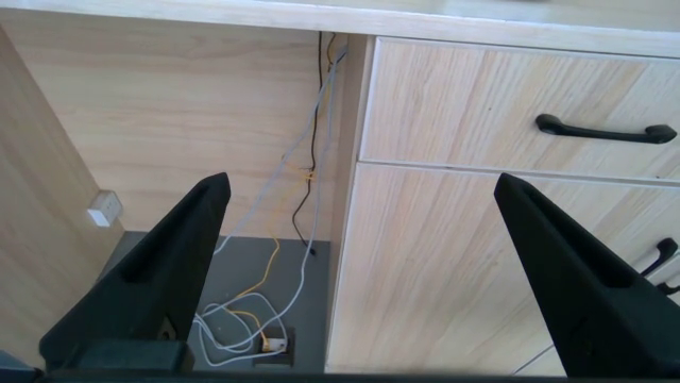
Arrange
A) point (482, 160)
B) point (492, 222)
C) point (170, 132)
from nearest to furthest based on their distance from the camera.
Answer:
point (482, 160) → point (492, 222) → point (170, 132)

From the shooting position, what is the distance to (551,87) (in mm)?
306

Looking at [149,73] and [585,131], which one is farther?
[149,73]

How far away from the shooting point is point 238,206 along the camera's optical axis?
1178 mm

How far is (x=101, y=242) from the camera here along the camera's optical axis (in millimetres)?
1164

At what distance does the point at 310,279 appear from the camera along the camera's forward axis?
119.1 cm

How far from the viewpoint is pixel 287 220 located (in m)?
1.212

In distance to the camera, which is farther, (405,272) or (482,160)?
(405,272)

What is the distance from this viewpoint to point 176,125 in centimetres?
95.4

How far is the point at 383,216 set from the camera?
0.438 m

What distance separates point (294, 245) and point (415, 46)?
40.83 inches

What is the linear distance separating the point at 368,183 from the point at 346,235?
99mm

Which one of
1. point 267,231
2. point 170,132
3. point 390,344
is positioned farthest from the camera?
point 267,231

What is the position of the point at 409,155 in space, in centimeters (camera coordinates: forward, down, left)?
(36.6, -5.0, -7.3)

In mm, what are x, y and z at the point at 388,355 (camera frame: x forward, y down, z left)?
(780, 317, -110)

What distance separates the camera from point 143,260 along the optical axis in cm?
9.2

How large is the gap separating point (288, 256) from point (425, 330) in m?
0.655

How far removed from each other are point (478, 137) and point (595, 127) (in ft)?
0.340

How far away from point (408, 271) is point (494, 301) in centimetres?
16.6

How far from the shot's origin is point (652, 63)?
290 mm

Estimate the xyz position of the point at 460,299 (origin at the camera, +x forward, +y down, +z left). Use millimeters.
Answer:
(584, 149, -197)

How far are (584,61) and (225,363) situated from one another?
3.472 feet

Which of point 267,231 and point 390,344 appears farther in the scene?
point 267,231
